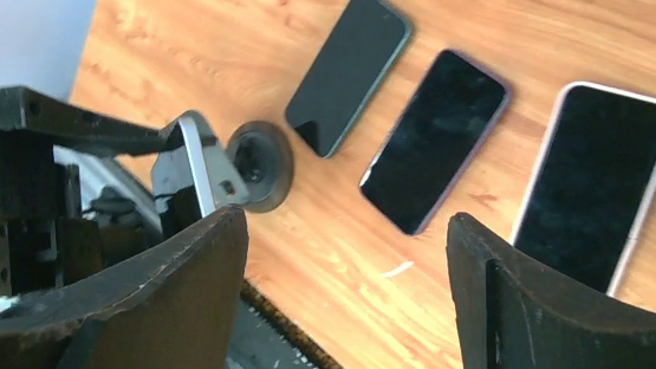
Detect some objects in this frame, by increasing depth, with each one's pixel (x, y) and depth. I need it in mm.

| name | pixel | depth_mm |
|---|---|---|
| black smartphone | [458, 102] | 397 |
| black round disc | [261, 153] | 505 |

